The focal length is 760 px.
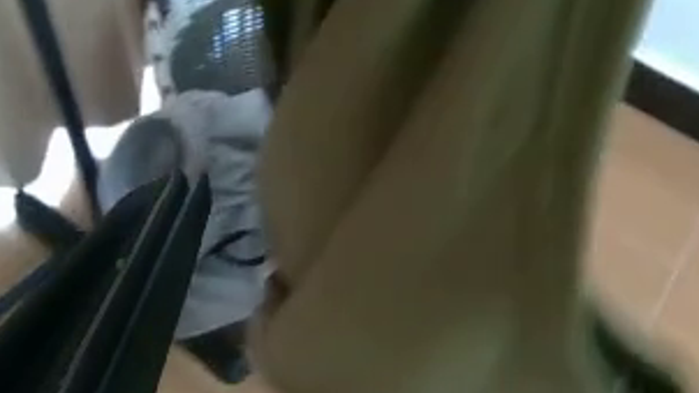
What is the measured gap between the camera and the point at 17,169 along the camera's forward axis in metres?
1.026

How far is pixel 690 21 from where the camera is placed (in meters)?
1.184

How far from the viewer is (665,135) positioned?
1269mm

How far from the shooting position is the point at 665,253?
3.657ft

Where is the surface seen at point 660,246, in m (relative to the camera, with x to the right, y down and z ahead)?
(0.480, 0.077, 1.123)

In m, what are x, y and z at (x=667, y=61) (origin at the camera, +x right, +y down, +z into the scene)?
(0.544, -0.231, 1.253)

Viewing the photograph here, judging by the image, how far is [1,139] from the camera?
97.8 centimetres

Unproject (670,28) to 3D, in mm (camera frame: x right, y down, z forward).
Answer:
(529, -277, 1213)

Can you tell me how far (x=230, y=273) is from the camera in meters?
0.512

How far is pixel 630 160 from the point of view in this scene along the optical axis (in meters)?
1.221

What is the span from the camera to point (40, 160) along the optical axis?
3.441 feet

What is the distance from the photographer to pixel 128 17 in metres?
1.034
